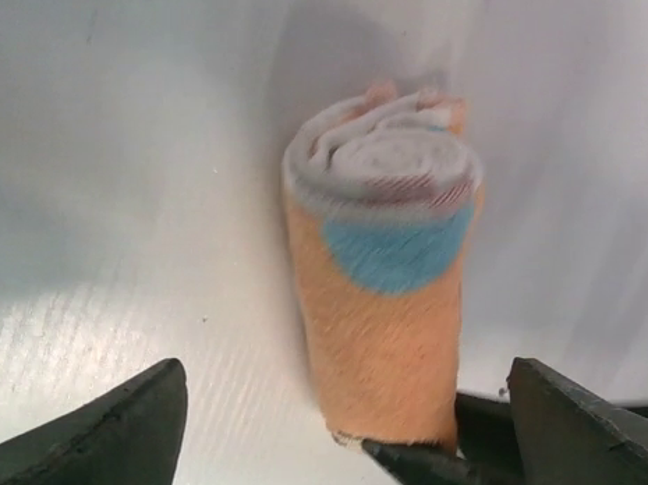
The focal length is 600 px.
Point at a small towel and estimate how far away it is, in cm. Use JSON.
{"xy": [382, 169], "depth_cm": 16.3}
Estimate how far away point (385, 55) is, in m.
0.199
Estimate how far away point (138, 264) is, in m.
0.166
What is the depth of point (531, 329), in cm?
37.6
